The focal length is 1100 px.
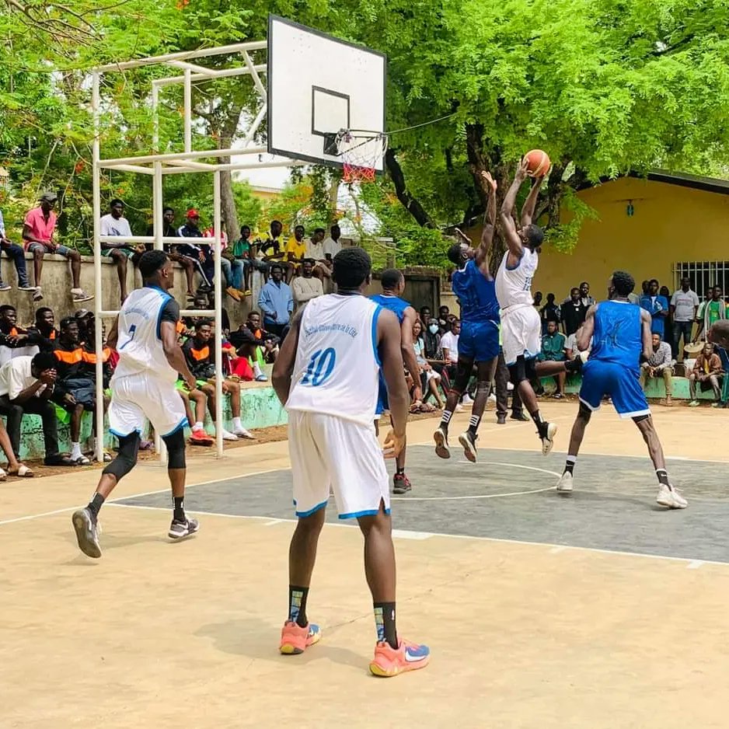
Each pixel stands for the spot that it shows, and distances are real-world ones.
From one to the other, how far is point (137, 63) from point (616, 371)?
6017 millimetres

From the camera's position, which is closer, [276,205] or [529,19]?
[529,19]

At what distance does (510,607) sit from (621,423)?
11159 mm

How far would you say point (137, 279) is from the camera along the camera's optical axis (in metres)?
17.7

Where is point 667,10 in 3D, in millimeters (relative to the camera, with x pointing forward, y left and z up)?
(20984, -5807, 6773)

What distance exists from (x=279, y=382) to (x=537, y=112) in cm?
1561

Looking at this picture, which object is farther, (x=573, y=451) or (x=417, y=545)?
(x=573, y=451)

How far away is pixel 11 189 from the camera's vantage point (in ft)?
76.2

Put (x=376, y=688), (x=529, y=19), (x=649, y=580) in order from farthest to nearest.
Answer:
(x=529, y=19) → (x=649, y=580) → (x=376, y=688)

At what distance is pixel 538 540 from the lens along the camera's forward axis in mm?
7859

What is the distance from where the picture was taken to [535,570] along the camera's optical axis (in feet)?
22.8

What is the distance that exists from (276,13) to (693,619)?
16.3 m

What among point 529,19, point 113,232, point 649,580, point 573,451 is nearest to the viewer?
point 649,580

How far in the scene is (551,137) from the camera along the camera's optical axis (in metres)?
20.3

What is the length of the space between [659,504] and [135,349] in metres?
4.43

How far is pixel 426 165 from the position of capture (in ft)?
80.8

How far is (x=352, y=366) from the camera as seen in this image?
5.18 meters

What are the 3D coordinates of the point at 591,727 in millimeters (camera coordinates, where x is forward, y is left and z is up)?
(4254, -882, -1406)

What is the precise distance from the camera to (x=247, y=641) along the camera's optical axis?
5473mm

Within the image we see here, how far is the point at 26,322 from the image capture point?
15.4m

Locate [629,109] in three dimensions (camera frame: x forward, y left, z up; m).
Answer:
(19.86, -4.81, 4.61)

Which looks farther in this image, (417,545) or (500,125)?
(500,125)

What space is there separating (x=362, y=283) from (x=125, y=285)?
12.3 m
